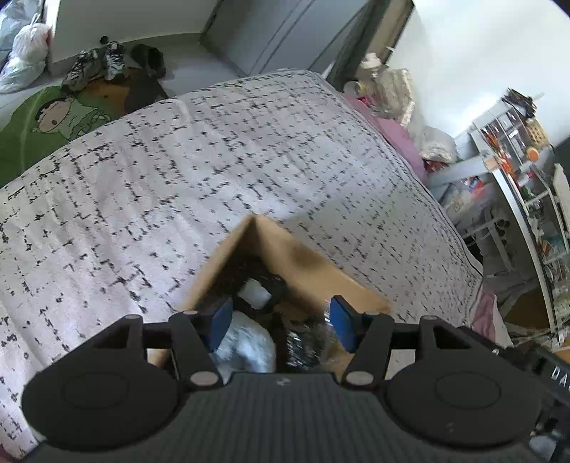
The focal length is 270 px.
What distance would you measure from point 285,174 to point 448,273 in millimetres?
425

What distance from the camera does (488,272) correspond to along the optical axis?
37.46 inches

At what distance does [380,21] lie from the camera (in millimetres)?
545

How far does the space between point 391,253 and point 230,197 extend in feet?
0.920

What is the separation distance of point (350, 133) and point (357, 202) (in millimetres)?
186

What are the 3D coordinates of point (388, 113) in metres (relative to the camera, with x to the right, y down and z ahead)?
(0.347, -0.406, 0.745)

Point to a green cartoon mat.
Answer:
(53, 121)

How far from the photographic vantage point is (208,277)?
0.562ft

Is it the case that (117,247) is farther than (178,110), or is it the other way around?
(178,110)

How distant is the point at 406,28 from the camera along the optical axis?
0.736m

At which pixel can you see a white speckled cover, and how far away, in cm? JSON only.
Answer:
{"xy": [178, 178], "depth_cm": 28.8}

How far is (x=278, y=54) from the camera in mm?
1091

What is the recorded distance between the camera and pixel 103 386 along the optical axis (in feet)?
0.156

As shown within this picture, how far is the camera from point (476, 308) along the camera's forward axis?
565mm

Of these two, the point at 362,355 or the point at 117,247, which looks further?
the point at 117,247

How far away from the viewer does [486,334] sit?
1.684ft

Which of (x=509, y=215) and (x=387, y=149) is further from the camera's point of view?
(x=509, y=215)

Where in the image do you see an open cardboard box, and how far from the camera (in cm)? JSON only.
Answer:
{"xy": [303, 264], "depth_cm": 23.0}

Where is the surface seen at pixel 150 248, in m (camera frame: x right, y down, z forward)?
(-0.131, 0.010, 0.242)

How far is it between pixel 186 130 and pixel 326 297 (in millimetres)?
269
